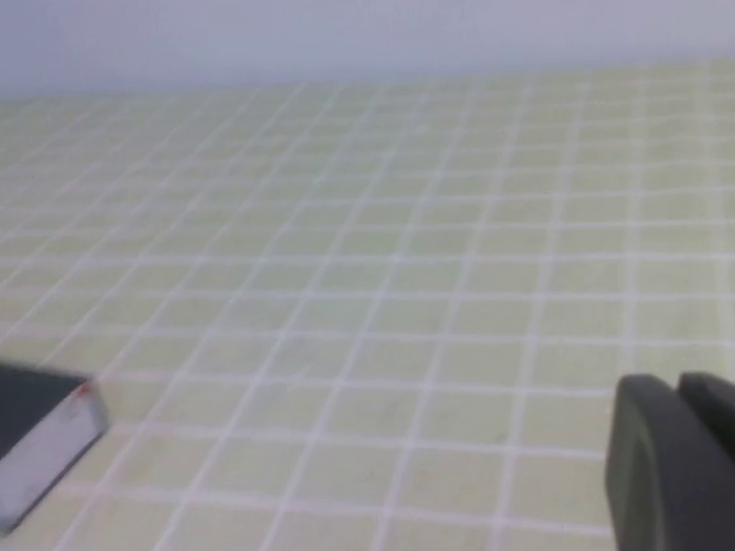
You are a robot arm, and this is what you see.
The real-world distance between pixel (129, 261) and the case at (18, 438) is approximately 22cm.
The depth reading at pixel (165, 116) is 80cm.
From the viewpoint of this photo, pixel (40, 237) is 62cm away.
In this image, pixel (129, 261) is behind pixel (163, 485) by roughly 19cm.
